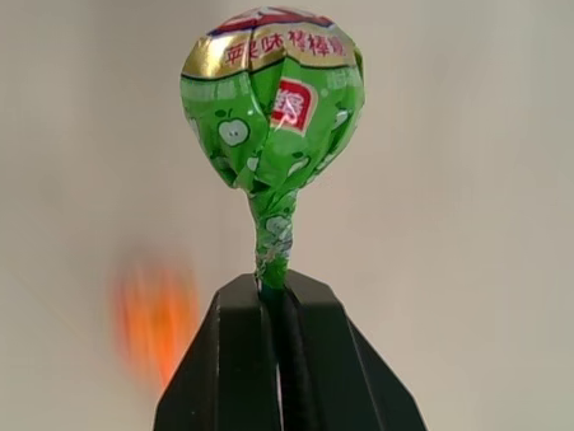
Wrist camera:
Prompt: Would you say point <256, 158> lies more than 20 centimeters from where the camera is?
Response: no

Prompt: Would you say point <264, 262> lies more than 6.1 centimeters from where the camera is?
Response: yes

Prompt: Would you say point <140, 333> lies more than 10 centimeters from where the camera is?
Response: yes

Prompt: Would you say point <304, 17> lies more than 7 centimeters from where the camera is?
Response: yes

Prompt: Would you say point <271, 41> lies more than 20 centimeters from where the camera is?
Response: no

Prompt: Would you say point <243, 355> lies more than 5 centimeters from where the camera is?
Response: yes

